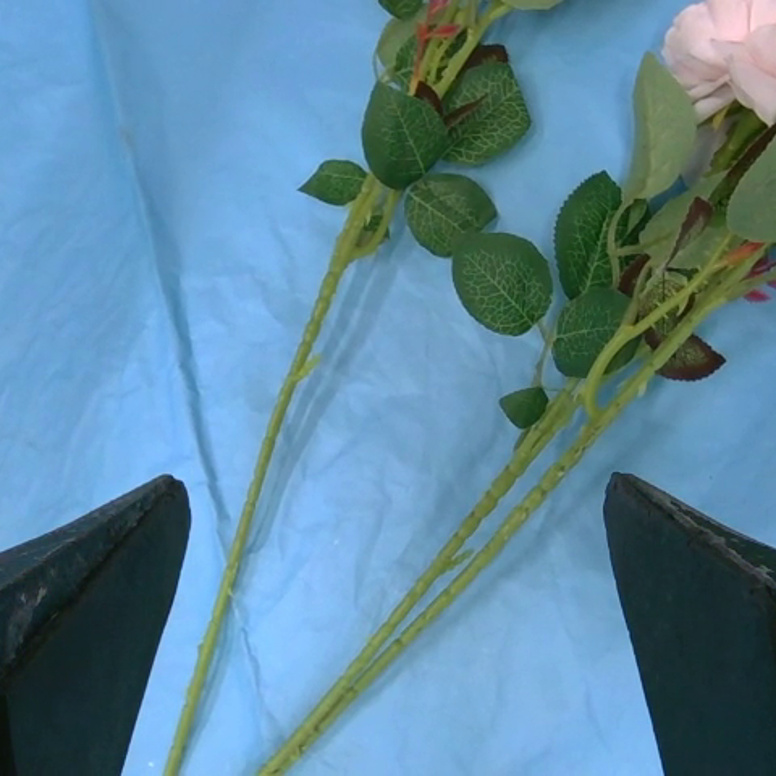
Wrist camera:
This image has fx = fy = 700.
Right now, the wrapping paper located at (x=26, y=282) is 0.26 meters from the gripper tips.
